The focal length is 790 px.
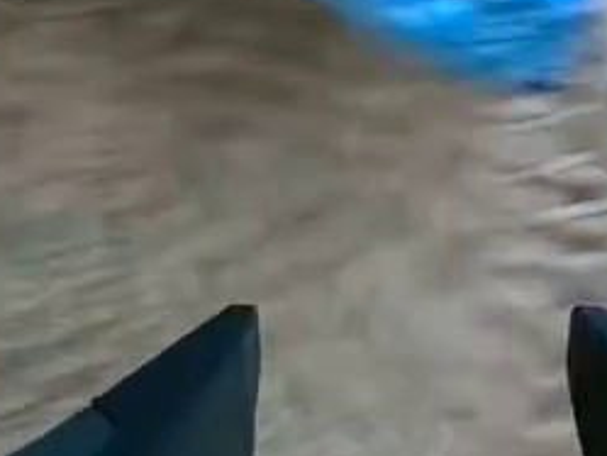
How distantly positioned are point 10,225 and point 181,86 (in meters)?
0.05

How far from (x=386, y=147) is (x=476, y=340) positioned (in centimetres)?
5.8

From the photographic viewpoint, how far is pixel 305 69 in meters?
0.20

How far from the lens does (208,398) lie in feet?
0.26

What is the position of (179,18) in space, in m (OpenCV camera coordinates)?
(-0.029, -0.050, 0.190)

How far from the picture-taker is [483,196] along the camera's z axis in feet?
0.74

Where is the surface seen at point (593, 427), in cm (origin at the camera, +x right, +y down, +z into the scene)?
(3.5, 2.4, 9.3)

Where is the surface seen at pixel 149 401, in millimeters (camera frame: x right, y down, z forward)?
(-14, 16, 76)

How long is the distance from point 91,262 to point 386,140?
85mm

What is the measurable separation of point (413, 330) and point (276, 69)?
0.08m

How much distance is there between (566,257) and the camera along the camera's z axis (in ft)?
0.78

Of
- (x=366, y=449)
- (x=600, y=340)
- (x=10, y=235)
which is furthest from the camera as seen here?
(x=366, y=449)

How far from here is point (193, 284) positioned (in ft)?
0.59

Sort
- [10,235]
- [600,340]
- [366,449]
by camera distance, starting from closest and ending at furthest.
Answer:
1. [600,340]
2. [10,235]
3. [366,449]

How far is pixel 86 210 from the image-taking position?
0.17 metres

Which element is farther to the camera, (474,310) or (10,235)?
(474,310)

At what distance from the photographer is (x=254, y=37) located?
0.20 meters

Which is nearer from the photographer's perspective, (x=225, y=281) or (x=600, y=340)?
(x=600, y=340)

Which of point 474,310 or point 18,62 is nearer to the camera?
point 18,62

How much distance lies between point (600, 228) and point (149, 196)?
5.82 inches

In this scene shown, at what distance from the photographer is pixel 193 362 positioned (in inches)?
3.38

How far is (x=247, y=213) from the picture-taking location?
0.620 ft

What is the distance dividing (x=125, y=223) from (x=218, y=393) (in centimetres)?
10.0
